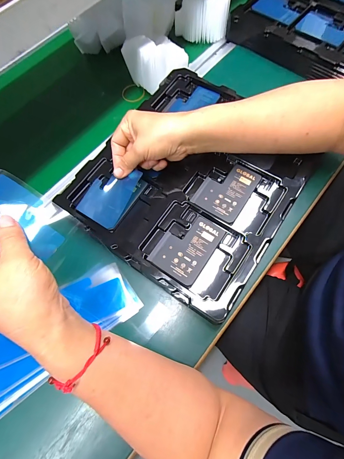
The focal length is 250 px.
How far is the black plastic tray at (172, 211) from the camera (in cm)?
36.9
